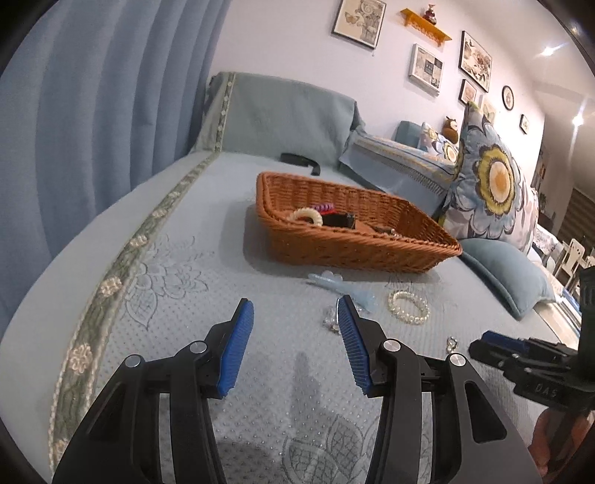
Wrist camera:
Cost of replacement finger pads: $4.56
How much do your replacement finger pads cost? The replacement finger pads cost $4.56.
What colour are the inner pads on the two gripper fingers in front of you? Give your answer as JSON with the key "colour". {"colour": "blue"}
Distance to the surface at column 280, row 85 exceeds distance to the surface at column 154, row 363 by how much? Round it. 90 centimeters
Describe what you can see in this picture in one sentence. A wicker basket holding a few small items sits on a pale, patterned fabric surface with other small objects in front of it, with a curtain on the left, cushions on the right and framed pictures on the wall behind.
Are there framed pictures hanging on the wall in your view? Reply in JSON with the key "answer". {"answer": "yes"}
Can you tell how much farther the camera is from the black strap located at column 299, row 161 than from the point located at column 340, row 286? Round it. 77 centimeters
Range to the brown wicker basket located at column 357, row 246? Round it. 24 centimeters
